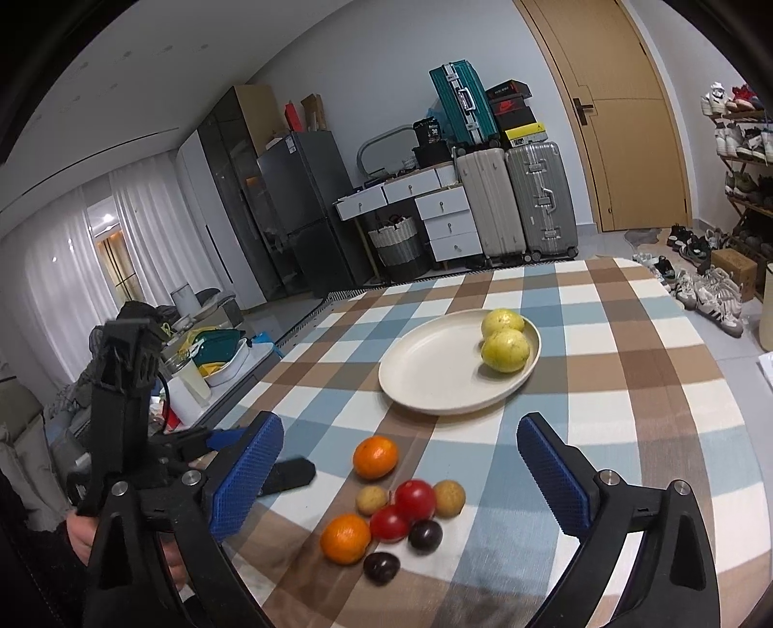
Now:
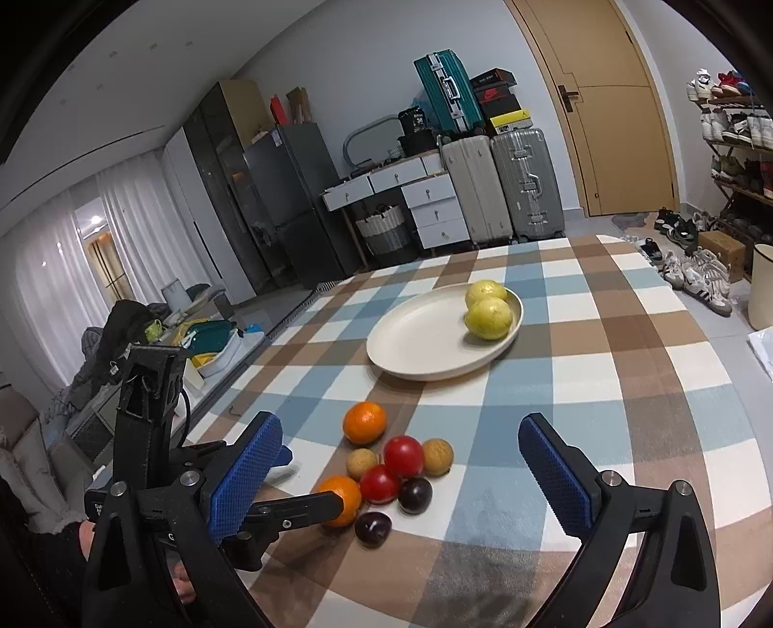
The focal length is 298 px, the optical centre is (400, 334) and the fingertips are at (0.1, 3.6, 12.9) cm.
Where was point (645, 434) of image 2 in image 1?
[657, 478]
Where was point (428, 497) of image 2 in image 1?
[438, 539]
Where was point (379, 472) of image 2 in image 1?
[389, 512]
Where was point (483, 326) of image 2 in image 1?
[500, 360]
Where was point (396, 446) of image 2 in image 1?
[409, 490]
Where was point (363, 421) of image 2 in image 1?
[374, 458]
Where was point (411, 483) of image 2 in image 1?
[422, 525]
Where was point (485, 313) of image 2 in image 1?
[502, 347]
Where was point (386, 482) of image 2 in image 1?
[397, 523]
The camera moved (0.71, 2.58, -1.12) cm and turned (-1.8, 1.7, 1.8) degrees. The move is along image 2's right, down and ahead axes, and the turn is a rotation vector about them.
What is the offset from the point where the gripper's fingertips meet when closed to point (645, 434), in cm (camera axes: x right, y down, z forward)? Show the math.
Same point in image 1: (657, 478)
Lens distortion: too large to triangulate
Estimated depth ≈ 18.1 cm
Right of the camera ≈ 21.4 cm
Down from the camera ≈ 8.7 cm
From the fingertips = (right, down, depth) - fingertips = (21.4, 8.7, 18.1) - (0.1, 3.6, 12.9) = (21.3, 5.1, 5.2) cm
Between the fingers? no
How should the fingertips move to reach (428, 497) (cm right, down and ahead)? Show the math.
Same point in image 1: (438, 539)
Lens distortion: too large to triangulate
Estimated depth ≈ 21.2 cm
Right of the camera ≈ 2.3 cm
Down from the camera ≈ 13.0 cm
From the fingertips = (right, down, depth) - fingertips = (2.3, 13.0, 21.2) - (0.1, 3.6, 12.9) = (2.2, 9.4, 8.3) cm
Between the fingers? no
